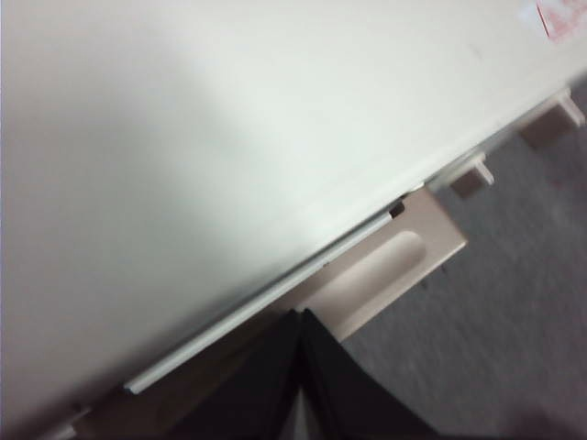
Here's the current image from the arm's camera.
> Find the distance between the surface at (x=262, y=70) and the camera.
The estimated depth of the surface at (x=262, y=70) from the camera is 126 mm.
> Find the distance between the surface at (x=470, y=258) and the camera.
The estimated depth of the surface at (x=470, y=258) from the camera is 360 mm.
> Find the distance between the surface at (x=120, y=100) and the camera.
The estimated depth of the surface at (x=120, y=100) from the camera is 117 mm.
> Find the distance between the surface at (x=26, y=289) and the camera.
The estimated depth of the surface at (x=26, y=289) from the camera is 101 mm.
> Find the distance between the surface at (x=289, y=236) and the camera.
The estimated depth of the surface at (x=289, y=236) from the camera is 118 mm.
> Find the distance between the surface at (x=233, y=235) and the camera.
The estimated depth of the surface at (x=233, y=235) from the camera is 115 mm.
